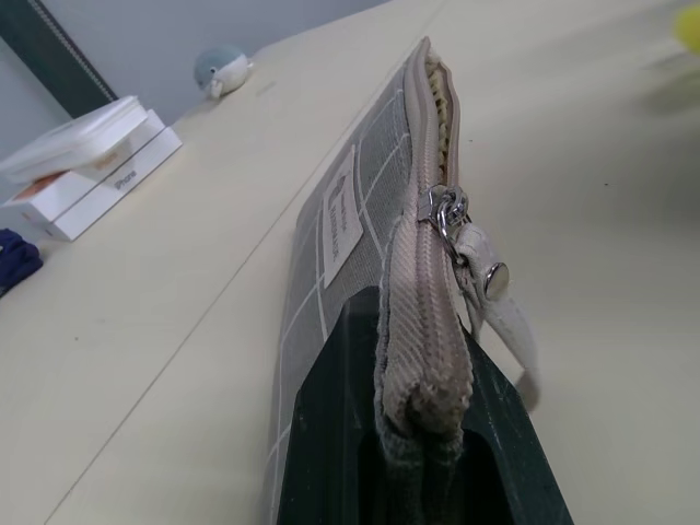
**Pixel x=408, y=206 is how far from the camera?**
It's 88 mm away.

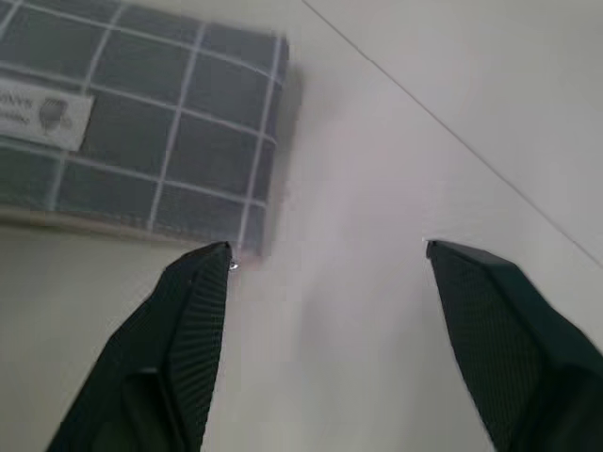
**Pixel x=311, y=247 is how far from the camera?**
It's 199 mm away.

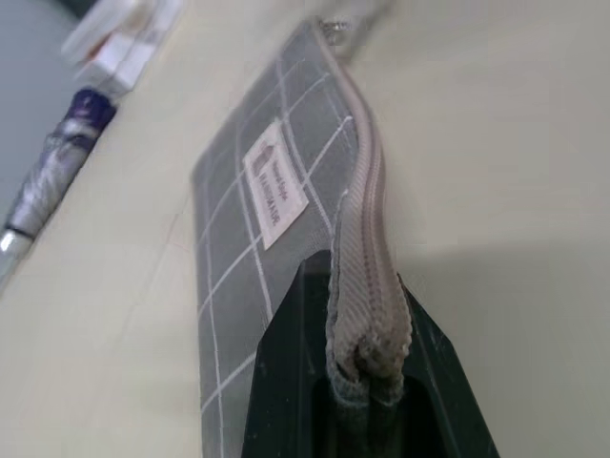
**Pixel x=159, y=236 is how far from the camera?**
It's 261 mm away.

